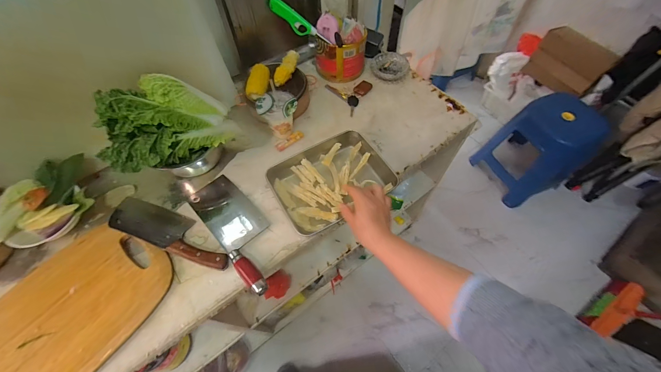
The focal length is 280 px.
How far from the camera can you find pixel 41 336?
0.473 metres

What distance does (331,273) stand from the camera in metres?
1.090

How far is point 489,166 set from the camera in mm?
1428

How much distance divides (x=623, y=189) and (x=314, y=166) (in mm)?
1709

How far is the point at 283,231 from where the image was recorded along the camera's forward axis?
587 mm

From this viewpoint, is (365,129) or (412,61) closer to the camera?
(365,129)

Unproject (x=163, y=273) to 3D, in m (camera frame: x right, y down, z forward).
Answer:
(-0.315, 0.164, 0.526)

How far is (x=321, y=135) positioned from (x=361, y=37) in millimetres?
280

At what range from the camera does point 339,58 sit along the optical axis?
747mm

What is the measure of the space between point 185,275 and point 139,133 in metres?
0.283

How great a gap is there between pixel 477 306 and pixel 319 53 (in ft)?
2.297

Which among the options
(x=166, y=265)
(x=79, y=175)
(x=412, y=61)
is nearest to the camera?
(x=166, y=265)

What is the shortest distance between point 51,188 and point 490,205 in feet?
5.385

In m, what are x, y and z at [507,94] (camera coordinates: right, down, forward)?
(0.986, -0.507, 1.553)

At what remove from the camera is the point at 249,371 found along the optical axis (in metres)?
0.979

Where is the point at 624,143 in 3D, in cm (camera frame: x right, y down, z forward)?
(119.0, -17.4, 113.0)

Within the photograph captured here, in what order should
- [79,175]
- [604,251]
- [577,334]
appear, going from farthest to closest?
[604,251], [79,175], [577,334]

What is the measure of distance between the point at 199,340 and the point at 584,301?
146.1cm

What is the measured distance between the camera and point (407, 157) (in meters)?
0.678

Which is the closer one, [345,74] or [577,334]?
[577,334]

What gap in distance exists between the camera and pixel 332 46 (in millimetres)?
725

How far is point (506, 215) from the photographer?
54.77 inches

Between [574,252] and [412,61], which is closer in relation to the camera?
[412,61]
